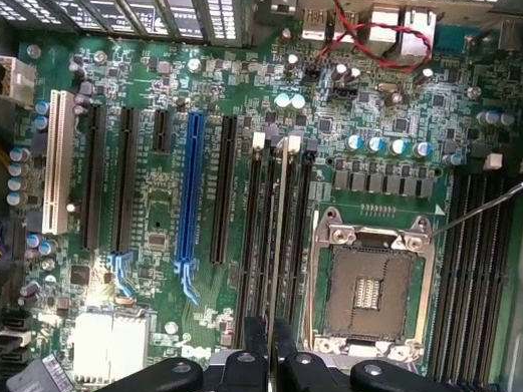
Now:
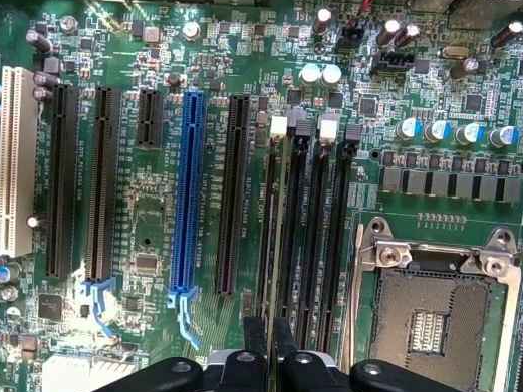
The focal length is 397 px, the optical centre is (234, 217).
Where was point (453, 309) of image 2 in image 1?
[386, 276]
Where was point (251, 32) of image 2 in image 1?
[239, 68]
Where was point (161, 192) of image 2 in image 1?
[169, 187]
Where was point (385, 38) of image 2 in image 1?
[337, 76]
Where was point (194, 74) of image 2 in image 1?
[195, 98]
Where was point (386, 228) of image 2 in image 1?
[338, 215]
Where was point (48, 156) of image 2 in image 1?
[82, 158]
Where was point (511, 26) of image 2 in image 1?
[424, 72]
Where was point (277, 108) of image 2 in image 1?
[258, 125]
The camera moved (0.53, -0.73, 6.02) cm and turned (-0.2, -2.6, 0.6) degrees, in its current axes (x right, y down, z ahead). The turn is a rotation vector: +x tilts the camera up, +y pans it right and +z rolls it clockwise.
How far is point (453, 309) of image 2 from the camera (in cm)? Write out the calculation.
Same point in image 1: (386, 276)
Lens distortion: small
With the camera's turn undone = (386, 276) rotated by (0.2, 2.6, -0.6) degrees = (408, 274)
Disparity in x = 408 − 453 = -45 px
Pixels from centre = 408 − 234 = 174 px
Depth = (focal length × move right − pixels from centre × move ahead) ÷ disparity = (397 × 0.53 − 174 × 6.02) ÷ (-45) = (210.41 − 1047.48) ÷ (-45) = -837.07 ÷ (-45) = 18.6 cm
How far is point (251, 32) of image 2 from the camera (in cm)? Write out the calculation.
Same point in image 1: (239, 68)
Lens distortion: small
With the camera's turn undone = (239, 68) rotated by (0.2, 2.6, -0.6) degrees = (255, 66)
Disparity in y = 66 − 32 = 34 px
Pixels from centre = 66 − 217 = -151 px
Depth = (focal length × move down − pixels from centre × move ahead) ÷ disparity = (397 × (-0.73) − (-151) × 6.02) ÷ 34 = (-289.81 − (-909.02)) ÷ 34 = 619.21 ÷ 34 = 18.2 cm
